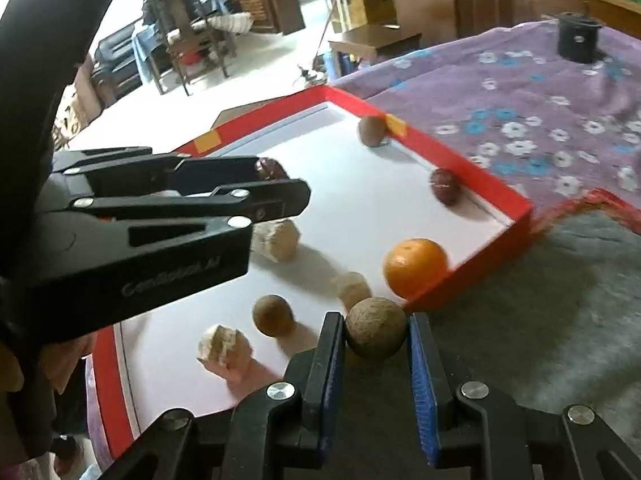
camera-to-orange at (415, 264) distance	166mm
the orange at (415, 264) width estimate	32mm
closer: the small brown ball-shaped fruit at (377, 322) or the red-rimmed white tray	The small brown ball-shaped fruit
